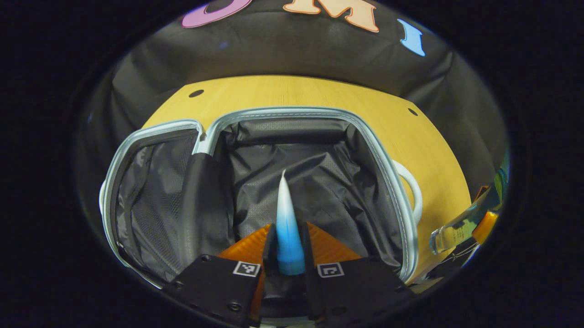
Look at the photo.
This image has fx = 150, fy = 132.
real distance the point at (234, 141) to the point at (231, 160) (inches):
1.3
which nearer the point at (383, 236) vs the point at (354, 124):
point at (383, 236)
the point at (234, 141) distance to camera (inches):
8.3
camera depth of the point at (261, 137) (inches):
8.5
the point at (311, 204) depth (inches):
7.5
line length the point at (383, 236) to the point at (261, 137) (inches):
9.2
depth to the point at (231, 160) (inches):
8.1
the point at (277, 197) distance to camera (inches):
7.5
